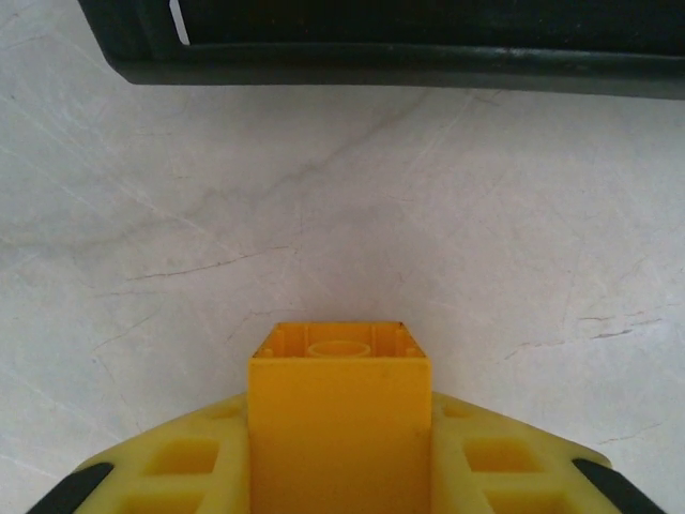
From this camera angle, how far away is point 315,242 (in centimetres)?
10.6

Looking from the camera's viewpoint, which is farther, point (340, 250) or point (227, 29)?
point (340, 250)

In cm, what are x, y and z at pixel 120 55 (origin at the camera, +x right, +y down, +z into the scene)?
(-3.9, -3.7, 7.5)

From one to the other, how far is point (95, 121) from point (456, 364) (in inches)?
4.37

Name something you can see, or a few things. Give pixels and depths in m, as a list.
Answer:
- yellow brick [340,375]: 0.069 m
- black wall [428,54]: 0.075 m

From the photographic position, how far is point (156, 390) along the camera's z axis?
0.109 metres

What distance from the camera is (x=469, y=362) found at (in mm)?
106

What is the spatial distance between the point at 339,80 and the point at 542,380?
0.286 ft

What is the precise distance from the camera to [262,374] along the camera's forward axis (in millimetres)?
70

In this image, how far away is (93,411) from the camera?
109 mm

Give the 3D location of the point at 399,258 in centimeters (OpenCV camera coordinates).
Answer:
(1.6, 0.0, 10.6)

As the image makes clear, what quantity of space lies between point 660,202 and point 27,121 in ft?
0.532

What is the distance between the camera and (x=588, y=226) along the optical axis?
10.4 centimetres

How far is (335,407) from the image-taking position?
2.74 inches

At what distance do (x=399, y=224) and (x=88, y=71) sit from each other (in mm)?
89

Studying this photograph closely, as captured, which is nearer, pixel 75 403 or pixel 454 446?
pixel 454 446

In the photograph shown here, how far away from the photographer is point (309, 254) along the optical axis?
106 millimetres
